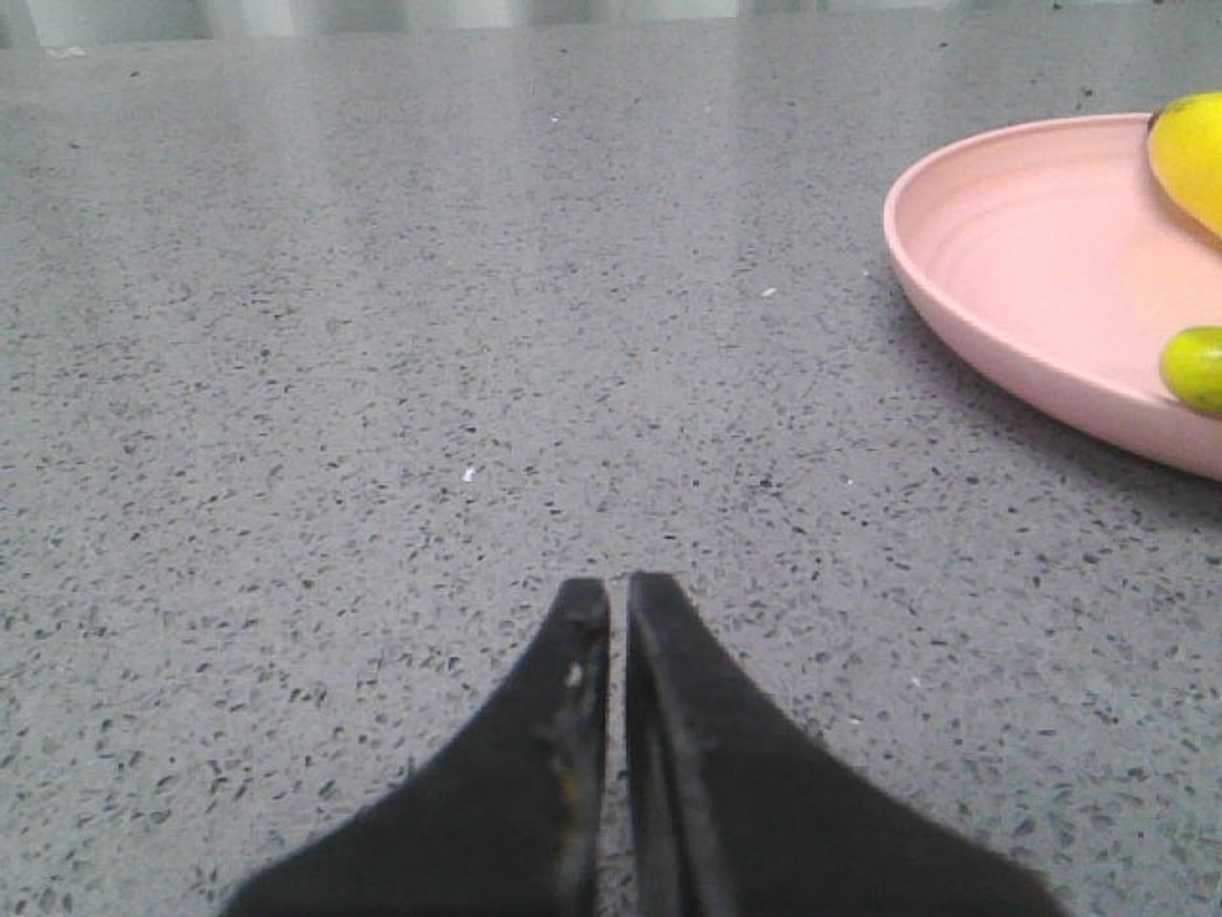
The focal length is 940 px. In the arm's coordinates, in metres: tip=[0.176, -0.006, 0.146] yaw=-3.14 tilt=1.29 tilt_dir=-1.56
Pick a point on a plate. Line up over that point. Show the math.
Plate: at (1032, 268)
Spot straight below the gripper: (604, 864)
Gap right in the picture: about 0.127 m
Gap up in the picture: about 0.186 m
Picture right, in the arm's axes = (cos(yaw), sin(yaw)) = (cos(-3.14), sin(-3.14)) = (-1.000, -0.002)
Picture up, in the arm's axes = (-sin(yaw), cos(yaw)) = (0.002, -1.000)
Move = gap right * picture right + gap up * picture up = 0.127 * (-1.000, -0.002) + 0.186 * (0.002, -1.000) = (-0.127, -0.186) m
Target = tip + move = (0.176, -0.006) + (-0.127, -0.186) = (0.049, -0.192) m
Distance to move = sqrt((-0.127)^2 + (-0.186)^2) = 0.225 m
Lined up to begin with (within 0.02 m)? 0.225 >= 0.02, so no
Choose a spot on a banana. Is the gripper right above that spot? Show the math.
Banana: at (1192, 163)
Spot straight below the gripper: (604, 864)
Gap right in the picture: about 0.175 m
Gap up in the picture: about 0.205 m
Picture right, in the arm's axes = (cos(yaw), sin(yaw)) = (cos(-3.14), sin(-3.14)) = (-1.000, -0.002)
Picture up, in the arm's axes = (-sin(yaw), cos(yaw)) = (0.002, -1.000)
Move = gap right * picture right + gap up * picture up = 0.175 * (-1.000, -0.002) + 0.205 * (0.002, -1.000) = (-0.175, -0.205) m
Target = tip + move = (0.176, -0.006) + (-0.175, -0.205) = (0.001, -0.211) m
Distance to move = sqrt((-0.175)^2 + (-0.205)^2) = 0.270 m
Lined up (within 0.02 m)? 0.270 >= 0.02, so no
